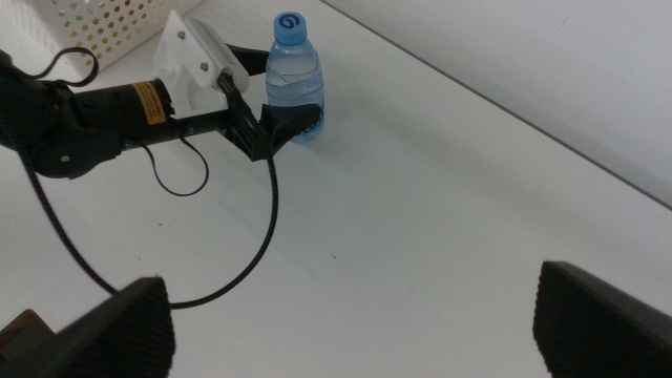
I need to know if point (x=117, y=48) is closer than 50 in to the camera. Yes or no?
yes
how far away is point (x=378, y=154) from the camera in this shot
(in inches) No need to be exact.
Around 23 in.
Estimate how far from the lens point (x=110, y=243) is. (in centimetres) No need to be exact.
Roughly 50 cm.
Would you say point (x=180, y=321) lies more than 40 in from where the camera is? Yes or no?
no
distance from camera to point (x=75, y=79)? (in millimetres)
That's 608 mm.
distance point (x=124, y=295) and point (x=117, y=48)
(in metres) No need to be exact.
0.60 m
